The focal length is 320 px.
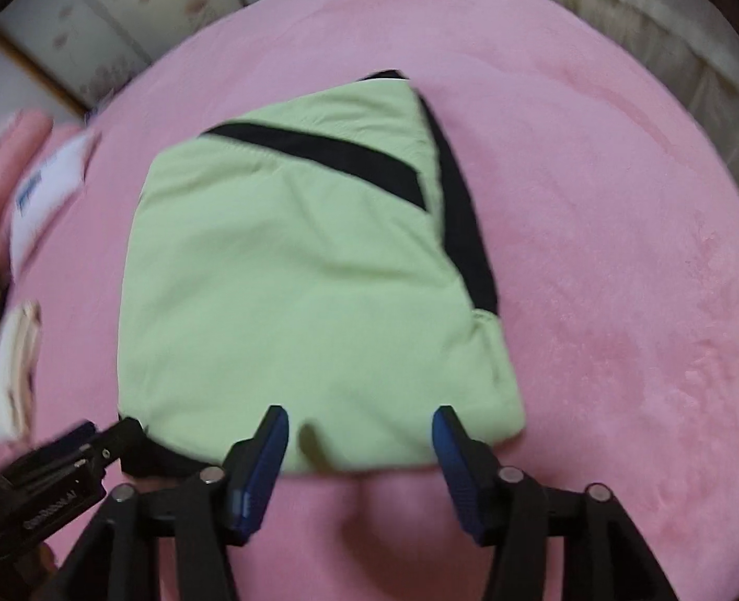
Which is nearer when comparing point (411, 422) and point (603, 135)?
point (411, 422)

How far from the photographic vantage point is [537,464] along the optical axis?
0.133m

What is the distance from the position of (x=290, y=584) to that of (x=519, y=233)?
0.261 meters

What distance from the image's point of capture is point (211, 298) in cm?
19.6

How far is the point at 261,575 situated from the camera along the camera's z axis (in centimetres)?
14.4

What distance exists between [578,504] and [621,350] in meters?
0.116

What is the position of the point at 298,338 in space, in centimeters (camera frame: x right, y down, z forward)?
(-4.0, 2.1, 17.7)

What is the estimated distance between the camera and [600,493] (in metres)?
0.059

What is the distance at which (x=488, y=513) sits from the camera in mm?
64

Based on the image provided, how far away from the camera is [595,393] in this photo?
13.6 centimetres

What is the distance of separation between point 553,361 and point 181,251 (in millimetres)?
255

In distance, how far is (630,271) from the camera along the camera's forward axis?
0.147 m

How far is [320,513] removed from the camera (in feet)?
0.500

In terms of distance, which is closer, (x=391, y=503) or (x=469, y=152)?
(x=391, y=503)

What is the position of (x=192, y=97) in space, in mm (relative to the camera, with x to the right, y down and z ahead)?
(-307, -371, 425)

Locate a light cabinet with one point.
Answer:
[72, 37]

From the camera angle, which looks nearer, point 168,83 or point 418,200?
point 418,200

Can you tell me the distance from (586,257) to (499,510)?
15.7 cm
